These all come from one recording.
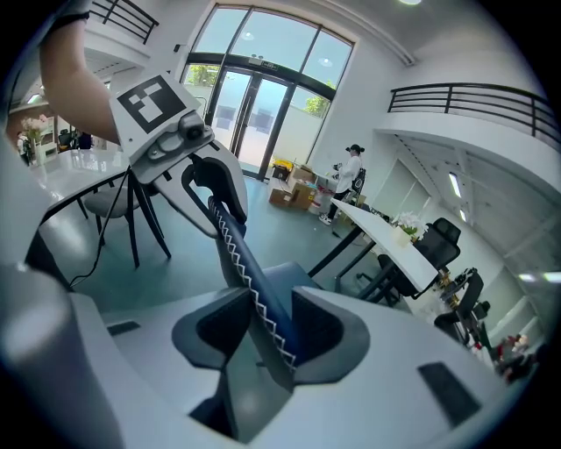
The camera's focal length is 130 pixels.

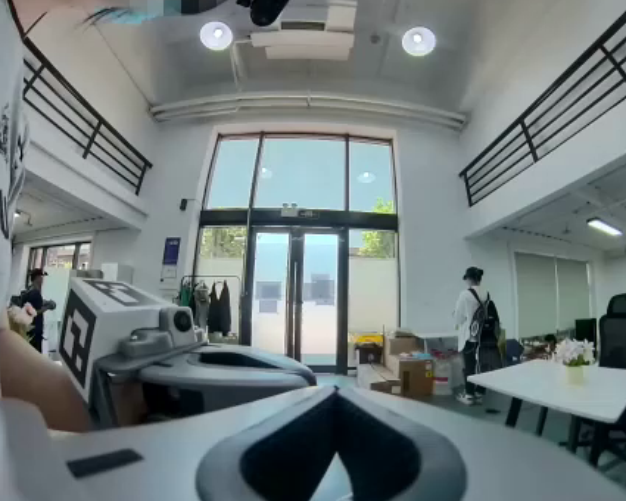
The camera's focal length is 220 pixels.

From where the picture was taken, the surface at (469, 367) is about 1.85 m away.
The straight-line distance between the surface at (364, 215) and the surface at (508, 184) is 2.32 m.
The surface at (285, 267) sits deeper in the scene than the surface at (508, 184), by 1.44 m.
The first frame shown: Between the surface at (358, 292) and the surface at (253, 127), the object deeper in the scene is the surface at (253, 127).
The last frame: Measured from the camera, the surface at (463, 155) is 3.65 m away.
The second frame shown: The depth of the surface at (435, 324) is 3.07 m.
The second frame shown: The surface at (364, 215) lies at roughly 3.86 m from the camera.
